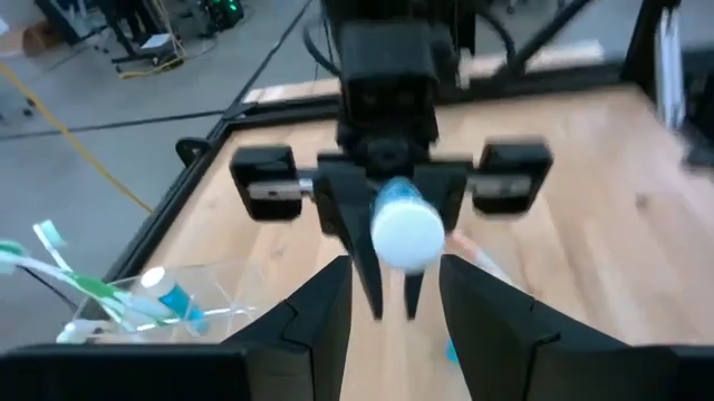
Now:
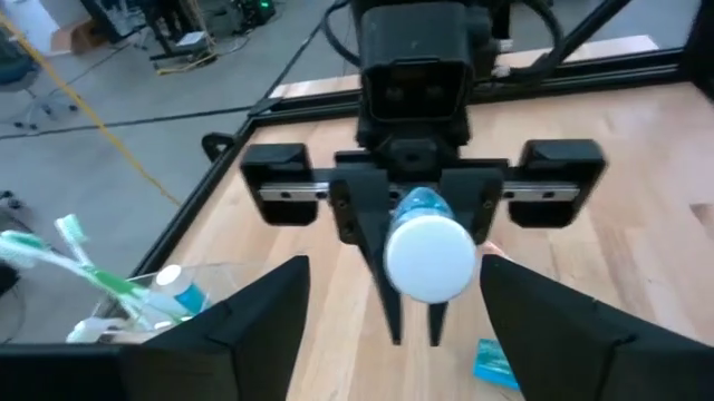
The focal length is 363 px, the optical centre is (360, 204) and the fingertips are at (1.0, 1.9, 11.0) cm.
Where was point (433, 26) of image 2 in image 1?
[402, 43]
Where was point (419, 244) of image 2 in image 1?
[401, 228]
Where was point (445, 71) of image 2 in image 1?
[414, 80]
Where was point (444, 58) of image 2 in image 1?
[413, 71]
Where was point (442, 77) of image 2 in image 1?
[411, 85]
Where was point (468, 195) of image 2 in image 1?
[436, 189]
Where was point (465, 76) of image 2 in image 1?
[431, 85]
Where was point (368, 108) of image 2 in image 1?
[347, 113]
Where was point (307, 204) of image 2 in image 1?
[292, 201]
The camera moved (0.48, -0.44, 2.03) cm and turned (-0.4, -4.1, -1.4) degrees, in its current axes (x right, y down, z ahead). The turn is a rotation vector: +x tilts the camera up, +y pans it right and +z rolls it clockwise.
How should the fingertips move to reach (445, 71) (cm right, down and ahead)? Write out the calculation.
Match in image 1: (414, 80)
Lens distortion: small
Without the rotation = (414, 80) rotated by (0.4, 4.1, 1.4) degrees = (444, 77)
Parallax in y = 77 − 71 = 6 px, too small to triangulate
Depth ≈ 15.9 cm
Right of the camera = (x − centre x) × depth ÷ focal length = (445 − 360) × 15.9 ÷ 363 = 3.7 cm
Down from the camera = (y − centre y) × depth ÷ focal length = (71 − 204) × 15.9 ÷ 363 = -5.8 cm
Offset = (right, down, depth) − fingertips = (3.7, -5.8, 15.9) − (1.0, 1.9, 11.0) = (2.7, -7.7, 4.9) cm
Is that point where the fingertips would close? no
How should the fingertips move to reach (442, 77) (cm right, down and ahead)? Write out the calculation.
Match in image 1: (411, 85)
Lens distortion: small
Without the rotation = (411, 85) rotated by (0.4, 4.1, 1.4) degrees = (441, 82)
Parallax in y = 82 − 77 = 5 px, too small to triangulate
Depth ≈ 16.2 cm
Right of the camera = (x − centre x) × depth ÷ focal length = (442 − 360) × 16.2 ÷ 363 = 3.7 cm
Down from the camera = (y − centre y) × depth ÷ focal length = (77 − 204) × 16.2 ÷ 363 = -5.7 cm
Offset = (right, down, depth) − fingertips = (3.7, -5.7, 16.2) − (1.0, 1.9, 11.0) = (2.7, -7.6, 5.2) cm
Is that point where the fingertips would close? no
